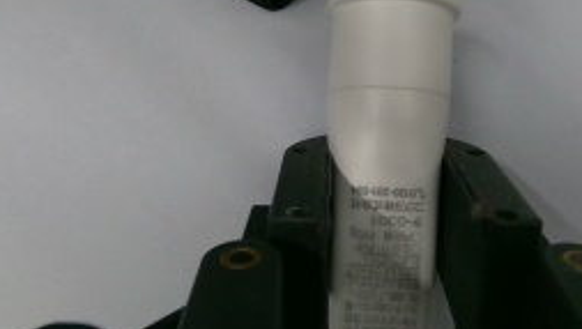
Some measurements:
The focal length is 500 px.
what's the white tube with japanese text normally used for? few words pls Gluing paper
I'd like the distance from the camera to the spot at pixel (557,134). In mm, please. approximately 108 millimeters
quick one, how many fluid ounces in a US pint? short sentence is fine There are 16 US fluid ounces in a US pint.
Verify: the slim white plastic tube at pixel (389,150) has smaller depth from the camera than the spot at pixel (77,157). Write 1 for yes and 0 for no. 1
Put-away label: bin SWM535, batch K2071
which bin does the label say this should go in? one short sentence It should go in bin SWM535.
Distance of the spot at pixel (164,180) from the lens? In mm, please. approximately 119 millimeters
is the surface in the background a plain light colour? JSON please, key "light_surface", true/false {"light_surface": true}
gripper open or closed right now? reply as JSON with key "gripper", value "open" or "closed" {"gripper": "closed"}
